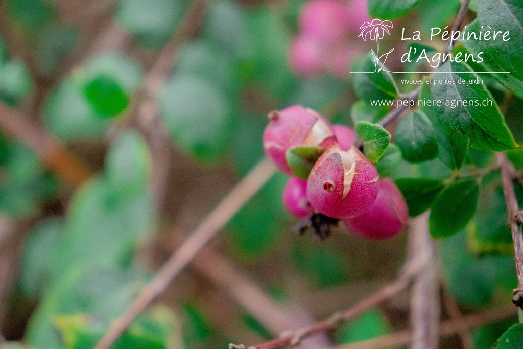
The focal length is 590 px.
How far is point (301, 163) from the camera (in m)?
0.097
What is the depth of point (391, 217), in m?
0.100
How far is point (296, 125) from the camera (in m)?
0.100
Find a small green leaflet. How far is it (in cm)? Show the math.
Location: (468, 112)
Edge pixels: (440, 68), (503, 150)
Size in the image = sqrt((503 - 440)**2 + (150 - 68)**2) = 103 px
Actual size ~ 1.6 cm
Depth = focal length * actual size / size in the image = 590 * 1.6 / 103 = 9.2 cm
